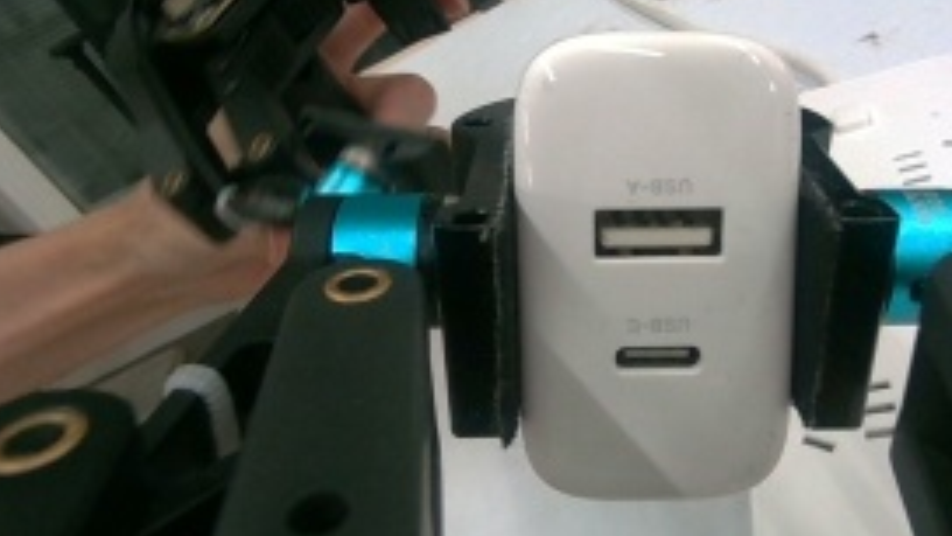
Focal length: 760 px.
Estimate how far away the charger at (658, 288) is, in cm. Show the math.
Actual size ≈ 5.8 cm
Endpoints: (658, 33), (658, 499)
Size in pixels = 499 − 33 = 466 px
Depth = focal length × actual size ÷ size in pixels = 760 × 5.8 ÷ 466 = 9.5 cm
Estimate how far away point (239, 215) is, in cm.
16.9
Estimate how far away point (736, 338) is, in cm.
9.4
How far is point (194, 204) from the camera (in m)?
0.172
